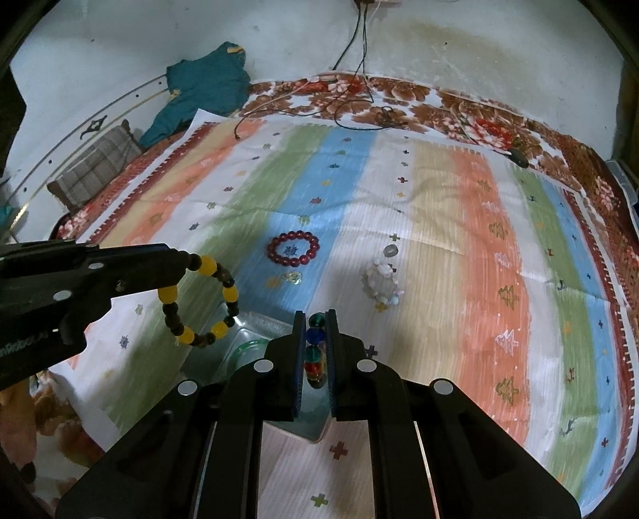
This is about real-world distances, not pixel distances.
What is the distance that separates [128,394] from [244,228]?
311mm

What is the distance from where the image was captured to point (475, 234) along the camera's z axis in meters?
0.343

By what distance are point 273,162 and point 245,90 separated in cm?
59.0

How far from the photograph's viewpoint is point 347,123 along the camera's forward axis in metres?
0.620

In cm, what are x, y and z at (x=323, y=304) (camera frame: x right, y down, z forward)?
(0.5, 5.3, 29.7)

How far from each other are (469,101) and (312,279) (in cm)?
85.4

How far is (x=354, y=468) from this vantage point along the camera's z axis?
0.558 ft

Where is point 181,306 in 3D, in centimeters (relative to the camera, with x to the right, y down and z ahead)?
(-18.8, 6.2, 29.5)

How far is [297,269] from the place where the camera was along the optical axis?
0.333 m

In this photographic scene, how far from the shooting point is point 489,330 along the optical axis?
0.251 meters

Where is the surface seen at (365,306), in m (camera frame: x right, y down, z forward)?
(0.056, 0.054, 0.289)

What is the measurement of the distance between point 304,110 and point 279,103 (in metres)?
0.126

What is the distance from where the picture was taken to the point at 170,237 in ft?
1.256

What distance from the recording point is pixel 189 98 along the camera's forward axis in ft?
2.236

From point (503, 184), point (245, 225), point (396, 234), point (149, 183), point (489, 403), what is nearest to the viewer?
point (489, 403)

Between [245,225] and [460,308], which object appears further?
[245,225]

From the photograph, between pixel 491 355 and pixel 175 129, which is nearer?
pixel 491 355

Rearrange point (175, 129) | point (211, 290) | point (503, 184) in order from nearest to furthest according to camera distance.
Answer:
point (211, 290)
point (503, 184)
point (175, 129)

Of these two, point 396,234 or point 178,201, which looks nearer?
point 396,234

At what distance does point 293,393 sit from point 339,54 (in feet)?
3.456

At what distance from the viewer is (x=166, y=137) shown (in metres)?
0.694

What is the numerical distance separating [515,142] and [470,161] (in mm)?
295

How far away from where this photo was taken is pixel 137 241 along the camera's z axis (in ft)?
1.271
